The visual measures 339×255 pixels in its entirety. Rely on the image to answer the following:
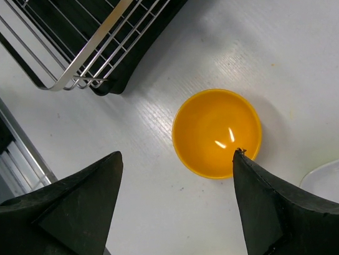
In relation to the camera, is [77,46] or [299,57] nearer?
[299,57]

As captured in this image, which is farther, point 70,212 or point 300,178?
point 300,178

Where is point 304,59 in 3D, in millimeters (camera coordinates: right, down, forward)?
(177, -89, 311)

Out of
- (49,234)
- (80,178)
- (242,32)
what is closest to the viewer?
(49,234)

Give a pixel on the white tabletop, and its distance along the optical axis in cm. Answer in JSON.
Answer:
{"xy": [292, 54], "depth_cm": 31.6}

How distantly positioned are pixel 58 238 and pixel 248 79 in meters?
0.314

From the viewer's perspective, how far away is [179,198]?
1.245 ft

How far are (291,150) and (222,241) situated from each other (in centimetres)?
16.7

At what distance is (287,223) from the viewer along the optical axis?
0.066m

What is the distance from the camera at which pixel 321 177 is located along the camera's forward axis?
30.6cm

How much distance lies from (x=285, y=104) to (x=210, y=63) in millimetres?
121

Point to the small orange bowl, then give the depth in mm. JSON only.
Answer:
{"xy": [216, 133], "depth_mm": 336}

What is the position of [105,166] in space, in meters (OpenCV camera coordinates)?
(-0.031, 0.019, 0.121)

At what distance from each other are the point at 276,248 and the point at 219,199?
0.961 feet

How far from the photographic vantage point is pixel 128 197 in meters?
0.412

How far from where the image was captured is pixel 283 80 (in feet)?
1.052

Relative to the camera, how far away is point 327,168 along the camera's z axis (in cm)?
27.9

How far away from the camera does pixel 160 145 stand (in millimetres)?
389

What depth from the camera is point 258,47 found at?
1.086 feet
